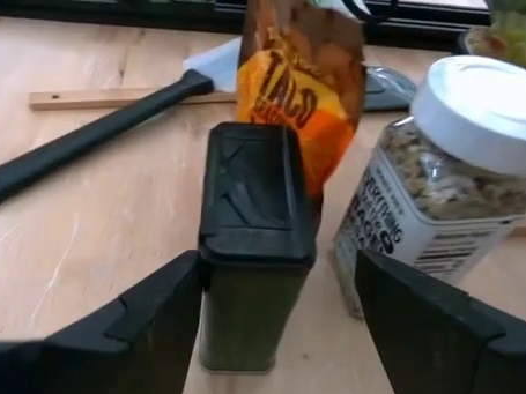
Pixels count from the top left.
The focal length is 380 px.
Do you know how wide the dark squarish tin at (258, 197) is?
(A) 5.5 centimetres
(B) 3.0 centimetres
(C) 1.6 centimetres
B
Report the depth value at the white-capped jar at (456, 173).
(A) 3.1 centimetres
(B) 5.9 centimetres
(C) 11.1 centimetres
C
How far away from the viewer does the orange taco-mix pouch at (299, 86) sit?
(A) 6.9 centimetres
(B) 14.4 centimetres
B
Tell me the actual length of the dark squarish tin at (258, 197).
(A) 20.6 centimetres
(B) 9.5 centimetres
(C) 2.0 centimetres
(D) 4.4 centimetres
B
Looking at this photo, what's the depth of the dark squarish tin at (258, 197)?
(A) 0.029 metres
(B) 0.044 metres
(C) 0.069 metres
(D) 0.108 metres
D
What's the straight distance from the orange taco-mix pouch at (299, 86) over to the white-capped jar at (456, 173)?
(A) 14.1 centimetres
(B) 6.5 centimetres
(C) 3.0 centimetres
B
